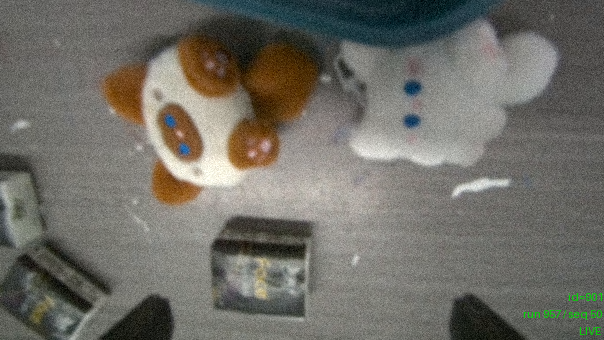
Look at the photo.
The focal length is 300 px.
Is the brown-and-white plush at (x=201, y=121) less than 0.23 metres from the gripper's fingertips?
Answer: Yep.
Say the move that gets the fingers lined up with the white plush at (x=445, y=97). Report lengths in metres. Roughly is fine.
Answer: Right: 0.05 metres and up: 0.04 metres.
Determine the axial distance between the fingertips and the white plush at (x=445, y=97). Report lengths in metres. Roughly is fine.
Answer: About 0.06 metres.
